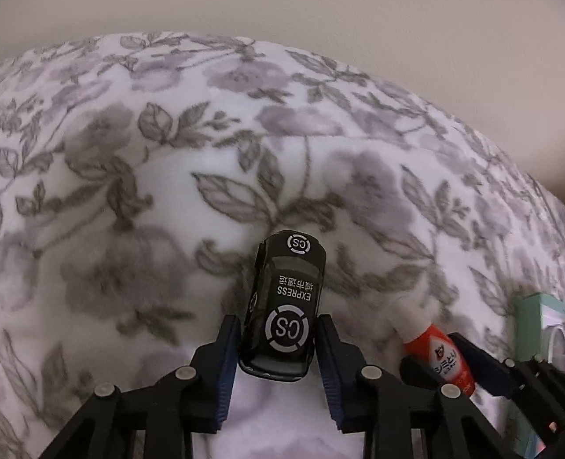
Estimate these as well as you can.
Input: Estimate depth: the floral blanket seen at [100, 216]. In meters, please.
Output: 0.134
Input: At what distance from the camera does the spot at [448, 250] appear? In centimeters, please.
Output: 17.7
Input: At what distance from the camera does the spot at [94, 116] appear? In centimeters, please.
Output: 16.8
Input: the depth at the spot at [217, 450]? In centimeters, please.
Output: 9.4
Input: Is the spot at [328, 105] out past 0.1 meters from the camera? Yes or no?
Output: yes
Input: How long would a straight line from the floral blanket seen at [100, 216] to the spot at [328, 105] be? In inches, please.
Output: 7.7
